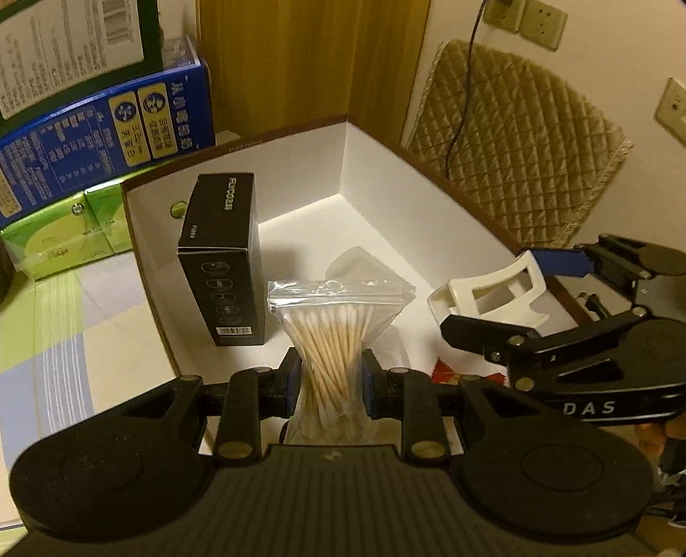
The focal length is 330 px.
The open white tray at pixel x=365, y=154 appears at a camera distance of 32.1 cm.
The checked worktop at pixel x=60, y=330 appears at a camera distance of 24.7 cm.
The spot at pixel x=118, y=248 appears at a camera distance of 30.8 cm.
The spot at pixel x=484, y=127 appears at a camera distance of 54.6 cm.
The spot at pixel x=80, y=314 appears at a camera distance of 26.4 cm.
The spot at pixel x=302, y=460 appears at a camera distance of 5.8 cm.
